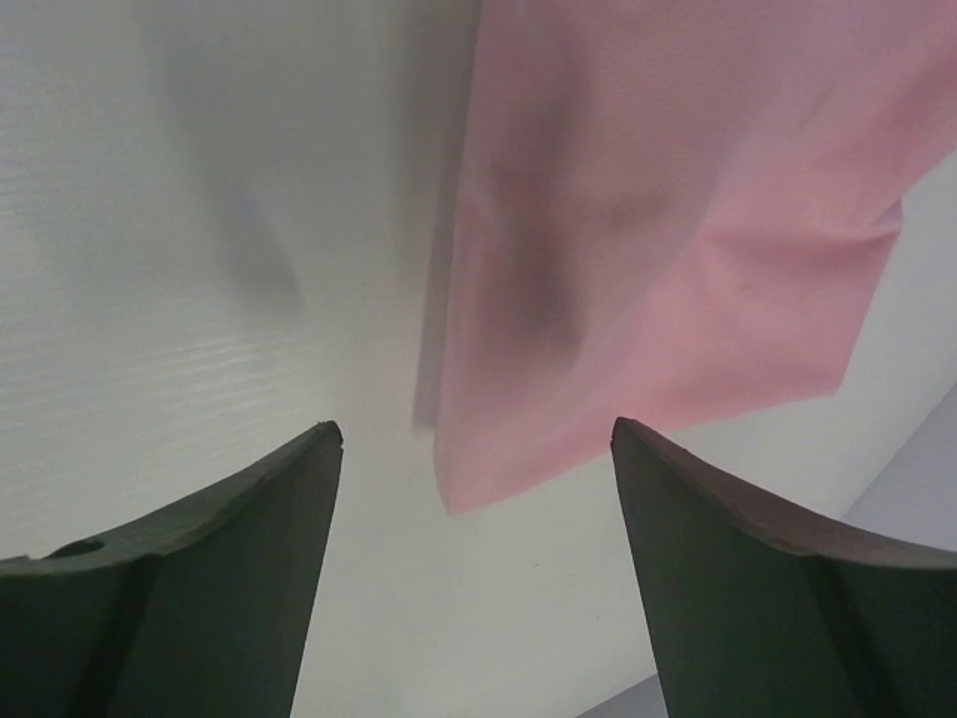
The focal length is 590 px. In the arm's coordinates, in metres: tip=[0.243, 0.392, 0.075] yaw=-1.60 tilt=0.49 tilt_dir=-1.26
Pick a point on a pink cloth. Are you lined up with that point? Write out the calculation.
Pink cloth: at (772, 165)
Going straight down, the gripper lands at: (393, 311)
Error right in the image ≈ 0.124 m
Error up in the image ≈ 0.036 m
Image right, in the arm's axes = (cos(yaw), sin(yaw)) = (cos(-1.60), sin(-1.60)) = (-0.029, -1.000)
Image up, in the arm's axes = (-sin(yaw), cos(yaw)) = (1.000, -0.029)
Move = error right · image right + error up · image up = 0.124 · (-0.029, -1.000) + 0.036 · (1.000, -0.029) = (0.032, -0.125) m
New position = tip + move = (0.243, 0.392) + (0.032, -0.125) = (0.275, 0.267) m
Distance to move = √(0.032² + (-0.125)²) = 0.129 m
Lined up (within 0.02 m)? 0.129 ≥ 0.02, so no
